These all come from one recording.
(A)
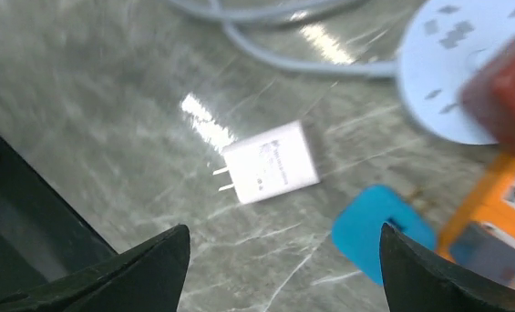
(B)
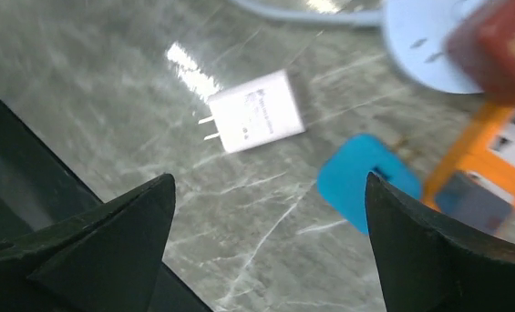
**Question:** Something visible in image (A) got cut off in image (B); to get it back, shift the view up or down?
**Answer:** up

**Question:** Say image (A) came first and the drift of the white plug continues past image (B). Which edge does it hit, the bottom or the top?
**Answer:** the top

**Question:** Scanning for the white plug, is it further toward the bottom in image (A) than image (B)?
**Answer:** yes

